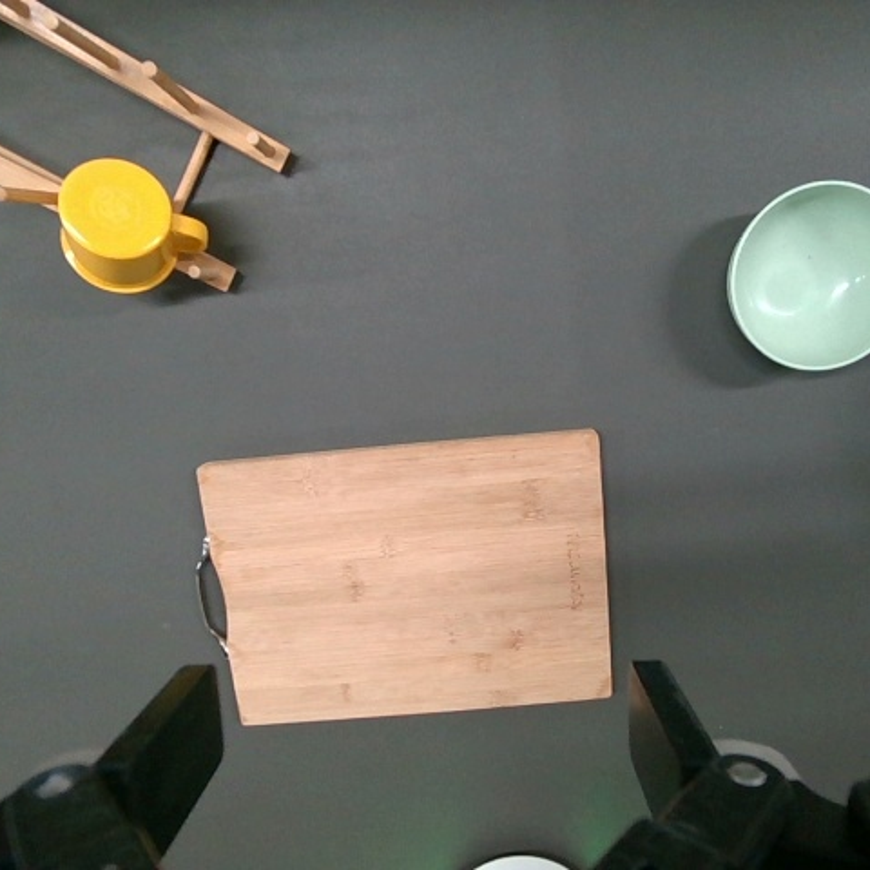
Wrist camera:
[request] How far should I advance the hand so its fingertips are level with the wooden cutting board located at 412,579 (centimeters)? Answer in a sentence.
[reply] The axial distance from the jaws to the wooden cutting board located at 412,579 is 42.3 centimeters.
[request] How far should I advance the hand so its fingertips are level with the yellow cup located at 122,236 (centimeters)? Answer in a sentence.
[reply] The axial distance from the jaws to the yellow cup located at 122,236 is 30.5 centimeters.
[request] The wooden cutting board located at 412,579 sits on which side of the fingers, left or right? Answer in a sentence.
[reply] Aligning the TCP with the wooden cutting board located at 412,579 requires a shift to the left.
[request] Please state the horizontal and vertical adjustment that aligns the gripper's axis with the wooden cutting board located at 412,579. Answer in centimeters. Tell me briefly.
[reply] Shift 4.0 centimeters to the left and 9.0 centimeters down.
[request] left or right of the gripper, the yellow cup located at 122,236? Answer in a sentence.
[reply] To reach the yellow cup located at 122,236, the hand has to go left.
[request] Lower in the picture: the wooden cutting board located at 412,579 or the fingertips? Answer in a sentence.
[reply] In the picture, the fingertips appear lower than the wooden cutting board located at 412,579.
